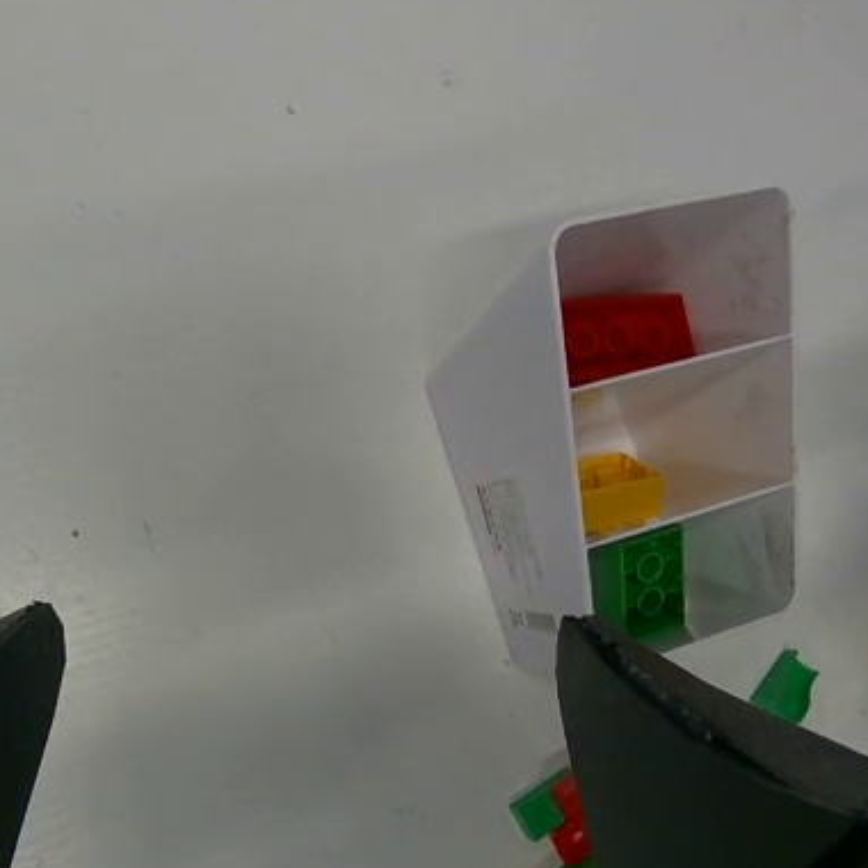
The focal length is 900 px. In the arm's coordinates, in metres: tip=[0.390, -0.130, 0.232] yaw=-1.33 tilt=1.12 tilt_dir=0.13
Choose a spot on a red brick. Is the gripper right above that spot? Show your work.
Red brick: pixel (624, 332)
Going straight down, the gripper lands at: (210, 683)
Error right in the image: about 0.150 m
Error up in the image: about 0.135 m
Image right, in the arm's axes = (cos(yaw), sin(yaw)) = (cos(-1.33), sin(-1.33)) = (0.238, -0.971)
Image up, in the arm's axes = (-sin(yaw), cos(yaw)) = (0.971, 0.238)
Move = error right * image right + error up * image up = 0.150 * (0.238, -0.971) + 0.135 * (0.971, 0.238) = (0.167, -0.114) m
Goal = tip + move = (0.390, -0.130) + (0.167, -0.114) = (0.557, -0.244) m
Length of the move = sqrt(0.167^2 + (-0.114)^2) = 0.202 m
Lined up (within 0.02 m)? 0.202 >= 0.02, so no
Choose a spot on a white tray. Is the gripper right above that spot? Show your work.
White tray: pixel (503, 469)
Going straight down, the gripper lands at: (210, 683)
Error right in the image: about 0.106 m
Error up in the image: about 0.082 m
Image right, in the arm's axes = (cos(yaw), sin(yaw)) = (cos(-1.33), sin(-1.33)) = (0.238, -0.971)
Image up, in the arm's axes = (-sin(yaw), cos(yaw)) = (0.971, 0.238)
Move = error right * image right + error up * image up = 0.106 * (0.238, -0.971) + 0.082 * (0.971, 0.238) = (0.105, -0.083) m
Goal = tip + move = (0.390, -0.130) + (0.105, -0.083) = (0.495, -0.213) m
Length of the move = sqrt(0.105^2 + (-0.083)^2) = 0.134 m
Lined up (within 0.02 m)? 0.134 >= 0.02, so no
